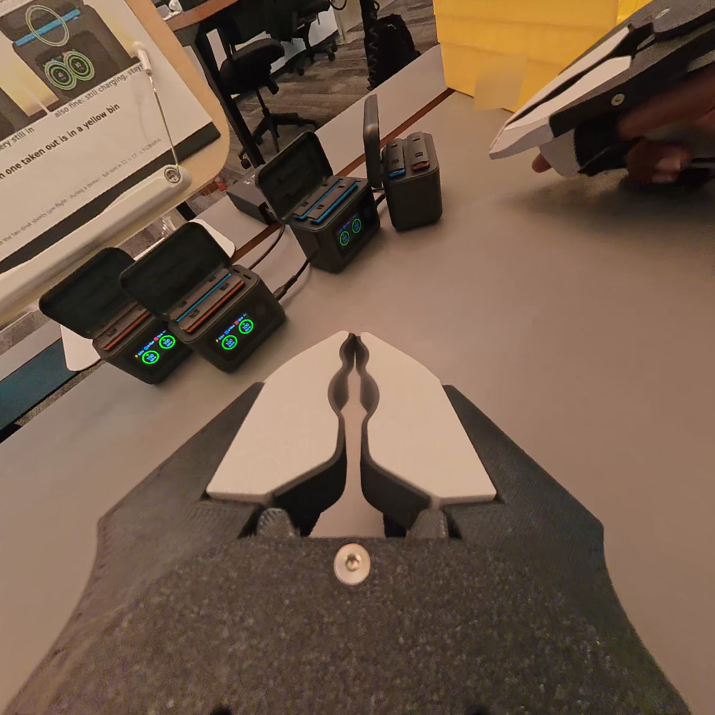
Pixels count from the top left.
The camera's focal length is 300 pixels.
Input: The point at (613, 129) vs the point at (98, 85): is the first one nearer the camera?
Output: Yes
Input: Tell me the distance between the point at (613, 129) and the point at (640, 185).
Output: Around 3 inches, point to point.
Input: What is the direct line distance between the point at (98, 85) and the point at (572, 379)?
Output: They're about 15 inches apart.
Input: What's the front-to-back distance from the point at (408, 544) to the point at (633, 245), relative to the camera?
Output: Roughly 6 inches farther from the camera.
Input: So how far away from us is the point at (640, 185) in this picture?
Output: The depth is 9 inches.
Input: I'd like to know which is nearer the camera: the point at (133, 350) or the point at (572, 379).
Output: It's the point at (572, 379).
